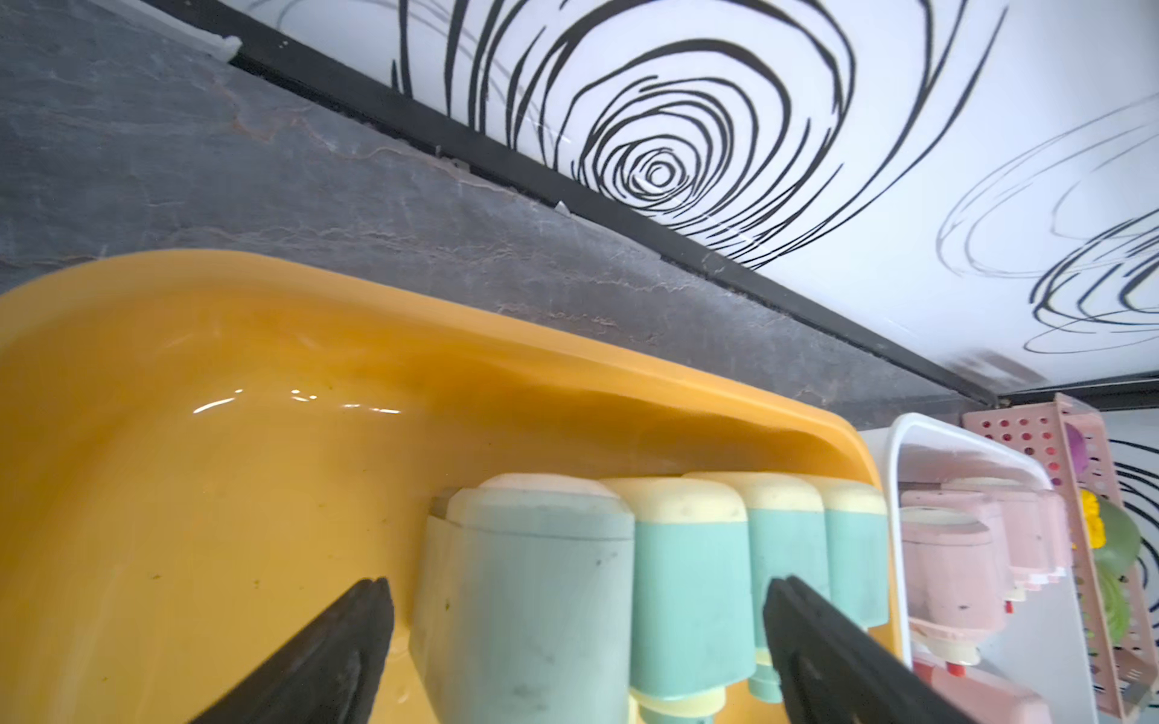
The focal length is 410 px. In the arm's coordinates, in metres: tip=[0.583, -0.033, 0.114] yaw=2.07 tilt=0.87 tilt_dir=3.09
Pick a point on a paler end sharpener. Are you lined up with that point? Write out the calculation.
Paler end sharpener: pixel (533, 595)
Going straight down, the gripper lands at: (554, 584)
Offset right in the picture ~ -0.005 m
Offset up in the picture ~ -0.002 m
Picture right, in the arm's axes = (cos(yaw), sin(yaw)) = (cos(2.07), sin(2.07)) = (-0.479, 0.878)
Picture up, in the arm's axes = (-sin(yaw), cos(yaw)) = (-0.878, -0.479)
Move = offset right * picture right + offset up * picture up = -0.005 * (-0.479, 0.878) + (-0.002) * (-0.878, -0.479) = (0.004, -0.003) m
Target = tip + move = (0.583, -0.033) + (0.004, -0.003) = (0.587, -0.036) m
Distance to move = sqrt(0.004**2 + (-0.003)**2) = 0.005 m
Lined up (within 0.02 m)? 0.005 < 0.02, so yes
